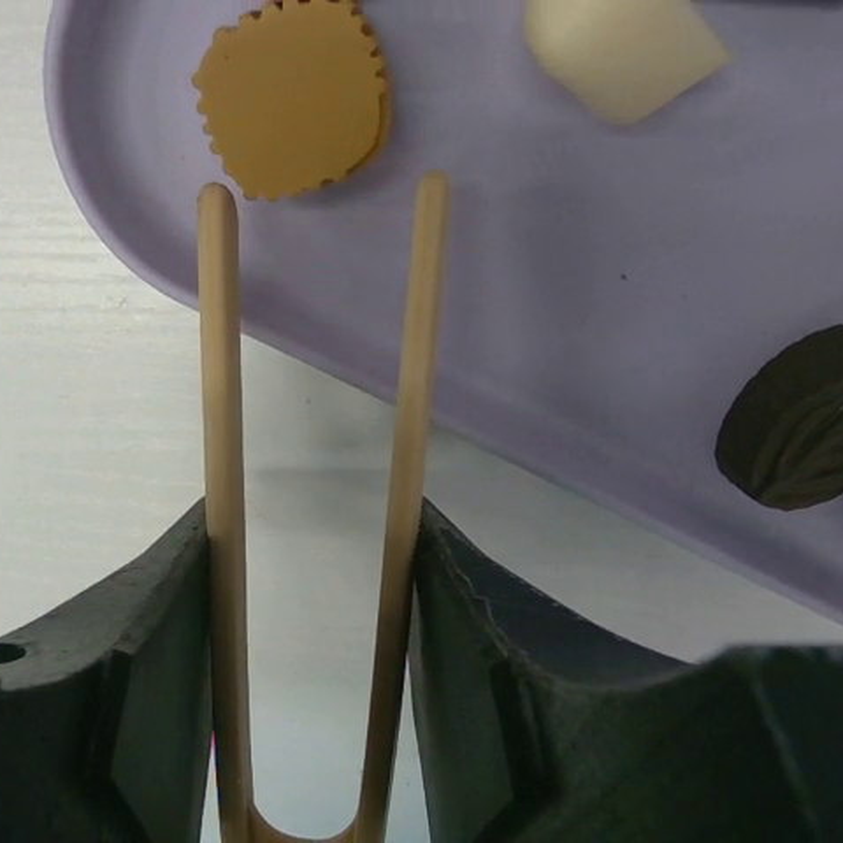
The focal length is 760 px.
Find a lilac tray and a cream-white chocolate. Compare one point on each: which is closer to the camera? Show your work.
Lilac tray: pixel (673, 241), depth ≈ 13.3 cm
Cream-white chocolate: pixel (627, 51), depth ≈ 10.2 cm
Comparison: 10.2 < 13.3
Closer to the camera: cream-white chocolate
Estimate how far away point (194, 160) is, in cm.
13.4
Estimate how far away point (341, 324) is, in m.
0.145
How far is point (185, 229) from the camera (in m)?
0.139
